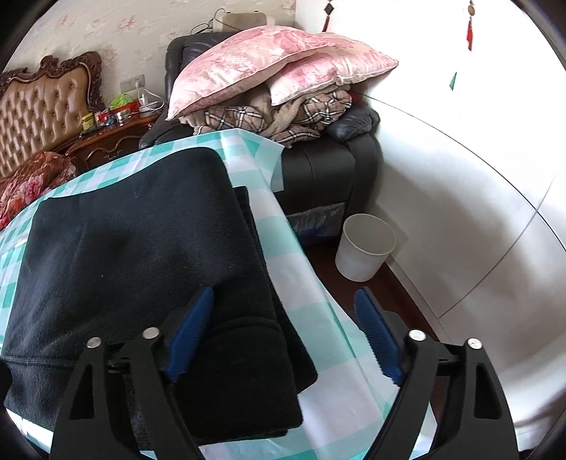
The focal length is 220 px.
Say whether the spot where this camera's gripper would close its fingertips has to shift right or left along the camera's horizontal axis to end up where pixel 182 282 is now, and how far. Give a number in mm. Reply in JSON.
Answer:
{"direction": "left", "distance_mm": 59}

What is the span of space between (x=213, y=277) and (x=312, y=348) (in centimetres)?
9.3

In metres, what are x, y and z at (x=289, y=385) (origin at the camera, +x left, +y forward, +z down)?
(-0.002, 0.079, 0.066)

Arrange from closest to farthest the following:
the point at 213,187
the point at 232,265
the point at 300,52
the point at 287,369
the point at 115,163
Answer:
the point at 287,369
the point at 232,265
the point at 213,187
the point at 115,163
the point at 300,52

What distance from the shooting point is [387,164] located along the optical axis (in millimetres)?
792

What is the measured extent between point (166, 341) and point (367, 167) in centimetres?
84.4

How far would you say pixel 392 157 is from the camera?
2.496 feet

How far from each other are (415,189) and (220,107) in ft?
2.44

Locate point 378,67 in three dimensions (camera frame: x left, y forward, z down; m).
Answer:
(-0.336, 0.557, -0.600)

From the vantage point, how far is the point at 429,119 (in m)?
0.53

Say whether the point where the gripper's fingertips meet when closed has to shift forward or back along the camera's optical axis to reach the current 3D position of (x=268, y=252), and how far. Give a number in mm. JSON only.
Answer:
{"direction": "forward", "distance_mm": 81}

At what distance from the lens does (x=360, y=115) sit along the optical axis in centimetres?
70.2

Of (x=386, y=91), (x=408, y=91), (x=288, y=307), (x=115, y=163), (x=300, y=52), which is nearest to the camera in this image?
(x=288, y=307)

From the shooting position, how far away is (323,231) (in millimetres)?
914

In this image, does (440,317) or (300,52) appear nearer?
(300,52)

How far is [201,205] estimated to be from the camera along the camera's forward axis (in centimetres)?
13.7

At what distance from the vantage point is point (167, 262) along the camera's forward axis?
12.0 centimetres

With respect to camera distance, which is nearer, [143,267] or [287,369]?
[287,369]

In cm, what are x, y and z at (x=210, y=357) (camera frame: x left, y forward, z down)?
(3.3, 8.2, 5.5)

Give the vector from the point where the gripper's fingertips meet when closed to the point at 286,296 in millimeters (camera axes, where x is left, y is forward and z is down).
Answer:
(0, 48, 15)

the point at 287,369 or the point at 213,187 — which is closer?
the point at 287,369

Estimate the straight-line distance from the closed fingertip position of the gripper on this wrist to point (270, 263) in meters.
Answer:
0.07

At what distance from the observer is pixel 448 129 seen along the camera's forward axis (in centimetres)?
48.4

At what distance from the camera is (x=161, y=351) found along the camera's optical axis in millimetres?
62

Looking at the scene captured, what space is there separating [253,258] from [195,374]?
69 millimetres

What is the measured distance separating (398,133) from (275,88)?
0.48 m

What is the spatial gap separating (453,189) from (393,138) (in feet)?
1.03
